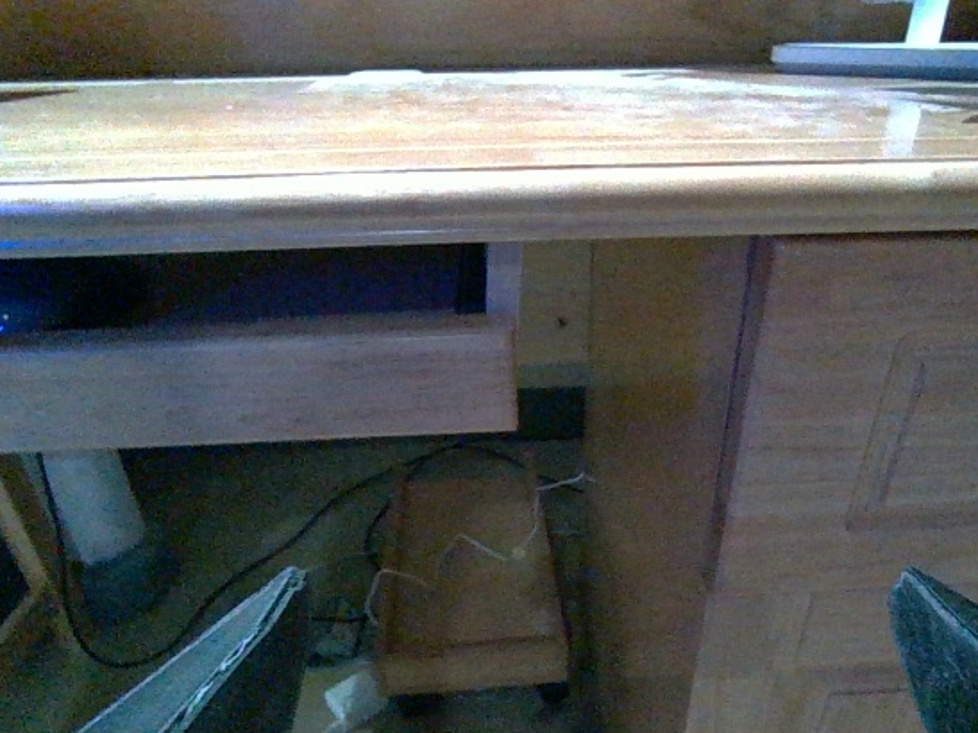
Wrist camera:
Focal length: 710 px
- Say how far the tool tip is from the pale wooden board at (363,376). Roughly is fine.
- ~21 cm
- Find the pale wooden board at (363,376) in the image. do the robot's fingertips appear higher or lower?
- lower
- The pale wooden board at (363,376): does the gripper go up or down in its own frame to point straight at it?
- down
